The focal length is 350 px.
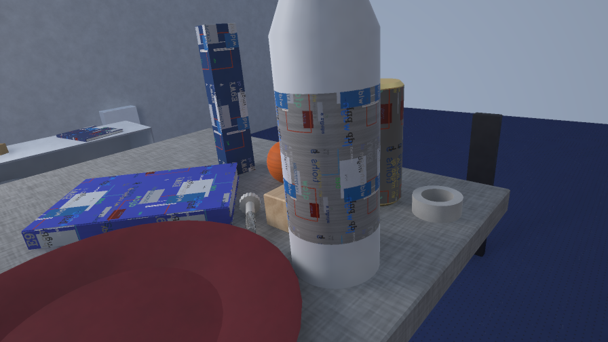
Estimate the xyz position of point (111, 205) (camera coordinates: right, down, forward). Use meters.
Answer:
(-0.217, 0.039, 0.397)

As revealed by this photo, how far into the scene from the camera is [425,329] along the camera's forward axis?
1347mm

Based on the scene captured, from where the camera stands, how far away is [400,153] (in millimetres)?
377

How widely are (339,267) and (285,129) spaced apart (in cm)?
11.1

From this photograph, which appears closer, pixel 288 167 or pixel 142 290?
pixel 288 167

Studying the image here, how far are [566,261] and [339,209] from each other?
1896 millimetres

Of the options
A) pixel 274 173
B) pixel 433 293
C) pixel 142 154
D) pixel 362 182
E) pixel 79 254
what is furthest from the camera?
pixel 142 154

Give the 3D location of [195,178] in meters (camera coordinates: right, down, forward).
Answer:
(-0.141, 0.009, 0.459)

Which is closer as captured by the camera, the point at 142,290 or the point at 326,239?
the point at 326,239

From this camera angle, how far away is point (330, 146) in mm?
231

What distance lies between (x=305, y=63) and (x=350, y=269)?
0.505ft

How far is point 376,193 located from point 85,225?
0.298m

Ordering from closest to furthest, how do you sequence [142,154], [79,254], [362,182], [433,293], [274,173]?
[362,182]
[433,293]
[79,254]
[274,173]
[142,154]

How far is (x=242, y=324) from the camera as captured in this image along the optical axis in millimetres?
234

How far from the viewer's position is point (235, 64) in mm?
473

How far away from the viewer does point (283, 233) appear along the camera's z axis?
35.5 centimetres

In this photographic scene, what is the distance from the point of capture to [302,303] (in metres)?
0.261

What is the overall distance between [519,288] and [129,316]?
1689 millimetres

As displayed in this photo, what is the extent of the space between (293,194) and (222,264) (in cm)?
9.5

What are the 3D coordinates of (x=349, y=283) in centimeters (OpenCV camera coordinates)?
(3.5, 8.7, 27.2)

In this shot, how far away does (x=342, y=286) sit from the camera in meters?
0.272

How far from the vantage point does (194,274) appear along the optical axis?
0.974 feet

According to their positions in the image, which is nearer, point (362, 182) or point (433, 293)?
point (362, 182)
